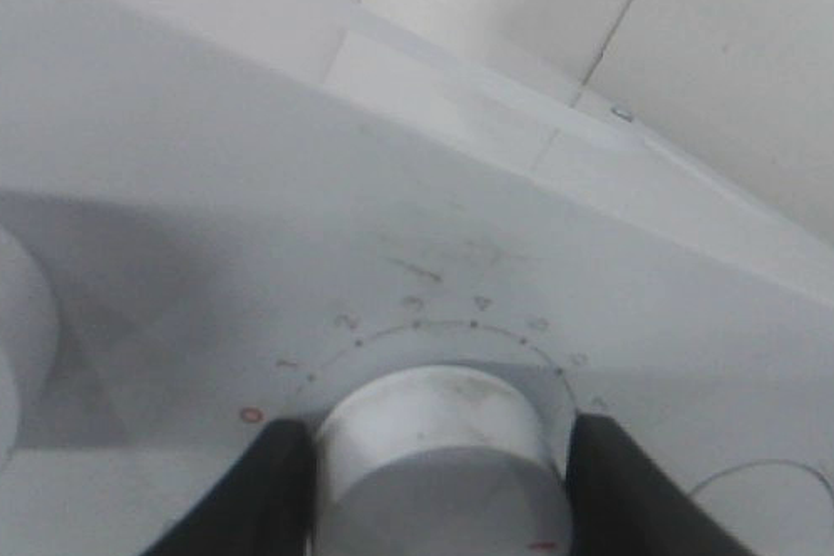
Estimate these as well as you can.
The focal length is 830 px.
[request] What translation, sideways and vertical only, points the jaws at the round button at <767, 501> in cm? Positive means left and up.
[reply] (-5.7, -1.6)
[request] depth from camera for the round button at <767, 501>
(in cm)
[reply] 14.3
